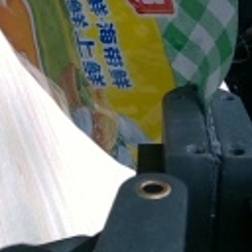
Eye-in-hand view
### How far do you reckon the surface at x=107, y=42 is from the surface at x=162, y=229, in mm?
Roughly 68 millimetres in a straight line.

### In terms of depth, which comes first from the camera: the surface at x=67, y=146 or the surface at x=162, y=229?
The surface at x=162, y=229 is closest.

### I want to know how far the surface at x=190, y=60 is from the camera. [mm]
Looks like 102 millimetres.

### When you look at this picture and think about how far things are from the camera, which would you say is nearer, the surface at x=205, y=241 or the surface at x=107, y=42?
The surface at x=205, y=241 is nearer the lens.

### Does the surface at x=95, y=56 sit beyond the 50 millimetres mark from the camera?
Yep.

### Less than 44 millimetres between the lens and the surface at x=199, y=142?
Nope.

